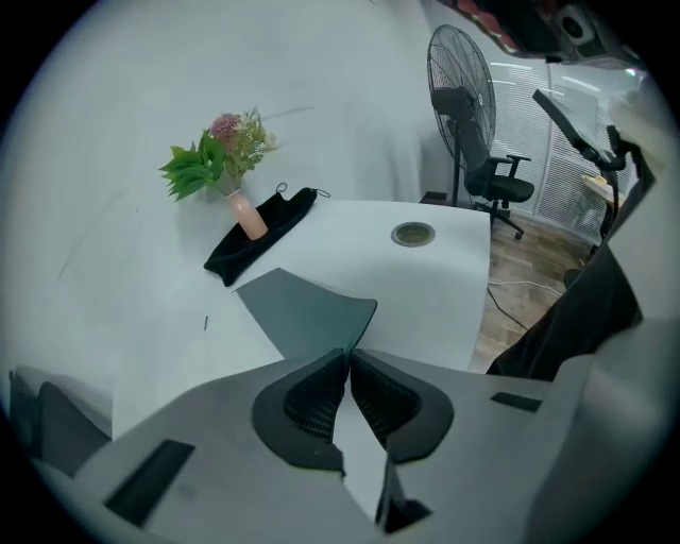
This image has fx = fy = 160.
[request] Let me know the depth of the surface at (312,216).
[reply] Roughly 38.3 cm.
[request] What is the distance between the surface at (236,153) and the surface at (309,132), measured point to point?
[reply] Roughly 38.0 cm.
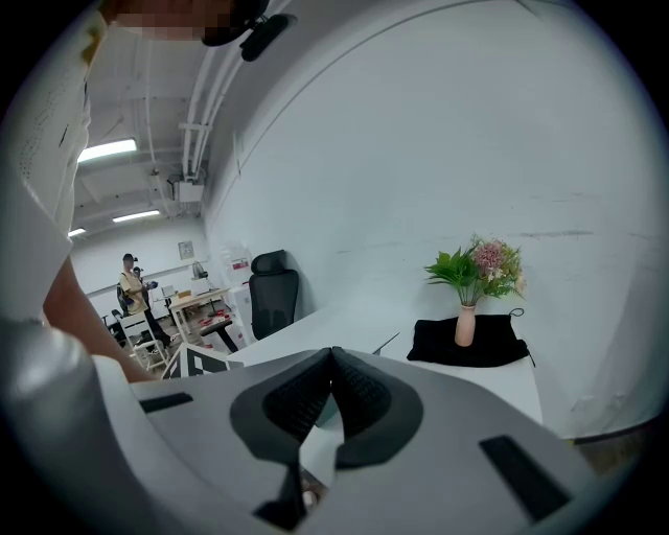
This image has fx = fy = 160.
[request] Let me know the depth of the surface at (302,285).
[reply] Roughly 104.4 cm.
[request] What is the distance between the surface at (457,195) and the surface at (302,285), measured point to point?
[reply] Roughly 94.4 cm.
